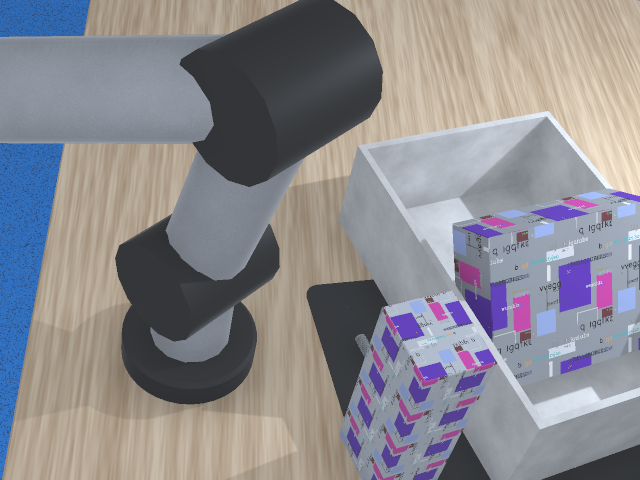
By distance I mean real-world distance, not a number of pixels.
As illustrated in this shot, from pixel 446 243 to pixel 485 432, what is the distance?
283 mm

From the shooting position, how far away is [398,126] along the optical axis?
1322 millimetres

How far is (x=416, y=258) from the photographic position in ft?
3.37

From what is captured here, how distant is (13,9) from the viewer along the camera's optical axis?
2400 mm

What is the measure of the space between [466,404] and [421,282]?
198 millimetres

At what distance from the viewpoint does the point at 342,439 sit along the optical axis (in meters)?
0.98

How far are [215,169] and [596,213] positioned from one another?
452 mm

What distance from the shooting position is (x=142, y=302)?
0.91 metres

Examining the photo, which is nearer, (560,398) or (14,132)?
(14,132)

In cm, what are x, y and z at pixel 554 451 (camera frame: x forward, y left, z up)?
(94.1, -22.2, -20.1)

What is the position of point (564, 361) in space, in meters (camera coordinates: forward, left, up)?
(1.029, -0.254, -0.126)

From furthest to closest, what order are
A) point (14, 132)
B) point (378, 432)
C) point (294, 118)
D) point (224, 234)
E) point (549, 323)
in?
point (549, 323) → point (378, 432) → point (224, 234) → point (14, 132) → point (294, 118)

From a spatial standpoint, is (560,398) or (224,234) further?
(560,398)

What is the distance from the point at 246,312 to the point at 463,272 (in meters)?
0.23

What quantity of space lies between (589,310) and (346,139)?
41.0 centimetres

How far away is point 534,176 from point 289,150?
24.83 inches

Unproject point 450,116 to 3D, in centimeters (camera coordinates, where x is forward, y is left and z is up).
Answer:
(135.5, -17.8, 16.9)

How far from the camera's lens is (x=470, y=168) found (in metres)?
1.21

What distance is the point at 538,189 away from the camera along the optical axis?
4.050 feet

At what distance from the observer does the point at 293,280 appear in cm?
111.0

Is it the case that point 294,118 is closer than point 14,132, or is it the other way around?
point 294,118

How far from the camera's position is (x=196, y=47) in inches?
27.56

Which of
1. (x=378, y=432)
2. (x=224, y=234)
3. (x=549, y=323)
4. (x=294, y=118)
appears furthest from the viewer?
(x=549, y=323)
